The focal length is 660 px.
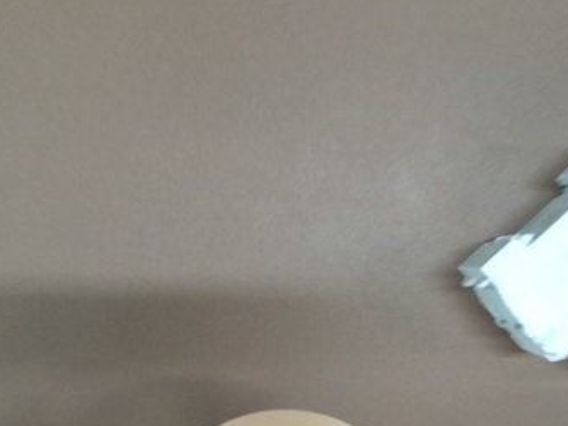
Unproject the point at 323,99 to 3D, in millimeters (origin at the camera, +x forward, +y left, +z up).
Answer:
(257, -15, 43)

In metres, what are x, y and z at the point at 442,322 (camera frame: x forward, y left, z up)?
(0.250, -0.061, -0.043)

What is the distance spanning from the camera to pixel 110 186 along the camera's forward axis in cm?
25.7

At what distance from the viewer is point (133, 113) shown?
0.259 metres

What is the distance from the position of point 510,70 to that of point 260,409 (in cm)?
16.3

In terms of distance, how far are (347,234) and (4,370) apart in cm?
14.1

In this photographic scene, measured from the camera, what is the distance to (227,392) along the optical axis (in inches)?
9.84

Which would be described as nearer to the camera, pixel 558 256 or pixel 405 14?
pixel 558 256

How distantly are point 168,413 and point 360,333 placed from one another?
0.080 meters

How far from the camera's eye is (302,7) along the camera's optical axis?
260 mm

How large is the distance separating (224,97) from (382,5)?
7.0 cm

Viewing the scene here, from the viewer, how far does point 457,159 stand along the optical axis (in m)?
0.254

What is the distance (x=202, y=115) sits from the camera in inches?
10.15

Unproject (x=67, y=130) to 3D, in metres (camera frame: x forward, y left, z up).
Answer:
(0.259, 0.081, 0.031)

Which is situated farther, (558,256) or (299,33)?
(299,33)

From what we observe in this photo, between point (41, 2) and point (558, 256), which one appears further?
point (41, 2)

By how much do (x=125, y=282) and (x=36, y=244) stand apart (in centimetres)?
3.6

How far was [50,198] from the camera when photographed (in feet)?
0.844

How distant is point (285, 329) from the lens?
25.1cm

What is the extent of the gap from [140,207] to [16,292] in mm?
58

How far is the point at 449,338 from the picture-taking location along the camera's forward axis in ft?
0.818
